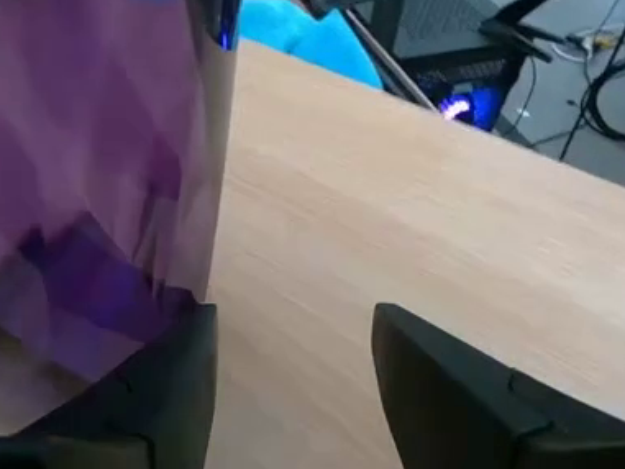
Input: Between point (419, 407) and point (348, 186), which is nearer the lens?
Output: Point (419, 407).
Input: How much farther than point (509, 386) is point (264, 74) from the camera (centimetres)?
Output: 16 cm.
Input: quick q: point (396, 227) farther from cam than point (502, 148)?
Output: No.
Input: 9 cm: is point (237, 177) farther than that from the camera?
Output: Yes.
